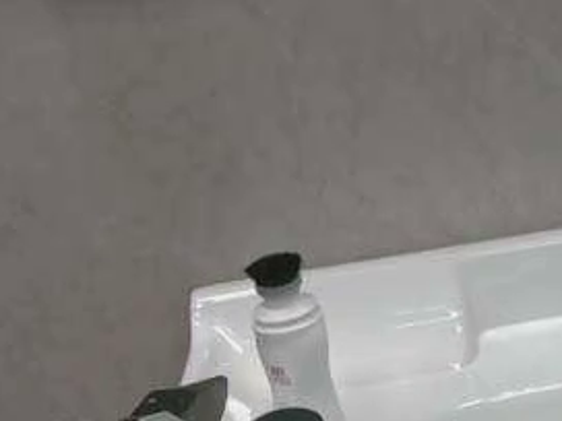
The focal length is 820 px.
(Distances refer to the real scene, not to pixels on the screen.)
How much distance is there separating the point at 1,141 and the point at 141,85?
119 mm

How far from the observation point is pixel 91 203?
0.661m

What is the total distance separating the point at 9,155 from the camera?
2.146ft

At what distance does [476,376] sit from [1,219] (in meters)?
0.391

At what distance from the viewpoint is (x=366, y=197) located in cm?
64.9

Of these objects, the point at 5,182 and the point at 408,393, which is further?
the point at 5,182

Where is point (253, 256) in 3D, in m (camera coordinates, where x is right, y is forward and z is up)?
(-0.021, 0.666, -0.038)

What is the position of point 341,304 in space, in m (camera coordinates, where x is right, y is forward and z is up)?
(0.049, 0.638, -0.074)

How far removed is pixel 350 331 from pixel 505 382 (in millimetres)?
125

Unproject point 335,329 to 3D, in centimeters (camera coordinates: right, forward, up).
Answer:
(4.4, 63.2, -9.3)

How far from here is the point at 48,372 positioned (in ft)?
2.308

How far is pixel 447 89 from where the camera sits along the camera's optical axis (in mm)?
625

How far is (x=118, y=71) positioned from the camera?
2.071ft

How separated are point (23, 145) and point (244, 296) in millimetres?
207

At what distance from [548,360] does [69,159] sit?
1.308 ft

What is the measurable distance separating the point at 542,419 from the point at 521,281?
0.394ft

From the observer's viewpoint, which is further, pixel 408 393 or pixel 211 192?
pixel 211 192

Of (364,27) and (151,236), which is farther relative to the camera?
(151,236)

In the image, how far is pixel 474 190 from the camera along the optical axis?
64.6 centimetres

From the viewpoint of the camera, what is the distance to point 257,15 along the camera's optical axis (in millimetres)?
615

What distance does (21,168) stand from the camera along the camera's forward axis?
656mm
